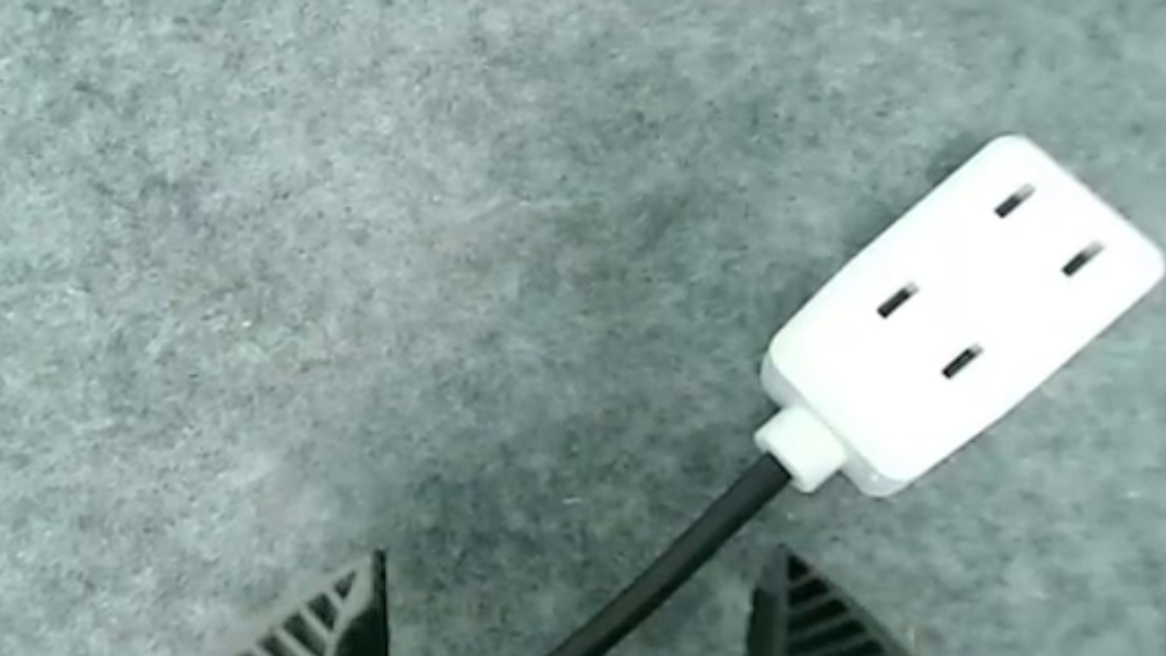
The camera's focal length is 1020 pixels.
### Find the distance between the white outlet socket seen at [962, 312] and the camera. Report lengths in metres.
0.144m

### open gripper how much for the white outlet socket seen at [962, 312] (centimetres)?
3.0cm

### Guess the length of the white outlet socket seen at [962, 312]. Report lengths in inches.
1.9in

